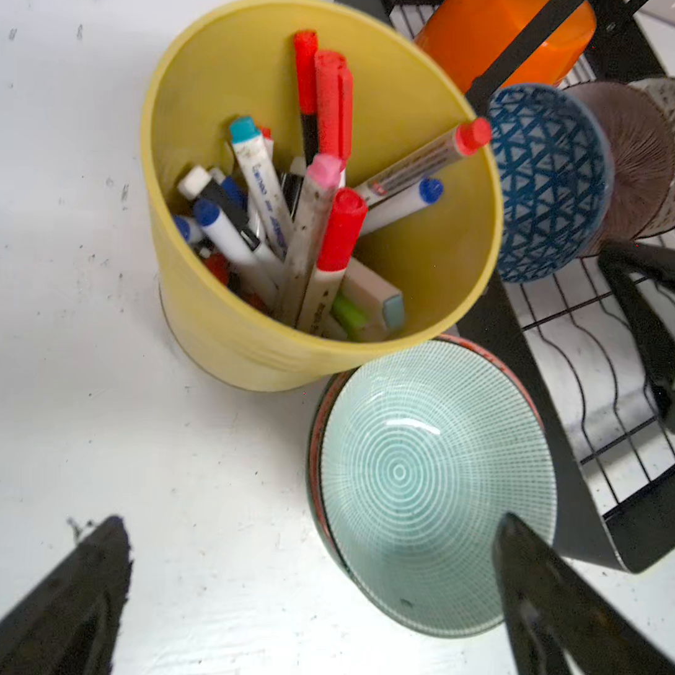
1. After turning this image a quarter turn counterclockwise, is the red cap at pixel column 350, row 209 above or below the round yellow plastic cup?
above
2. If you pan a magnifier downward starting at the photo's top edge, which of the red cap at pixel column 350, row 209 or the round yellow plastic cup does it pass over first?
the round yellow plastic cup
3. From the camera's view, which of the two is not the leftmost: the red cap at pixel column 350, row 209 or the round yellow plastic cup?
the red cap
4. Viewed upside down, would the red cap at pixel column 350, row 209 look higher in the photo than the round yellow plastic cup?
yes
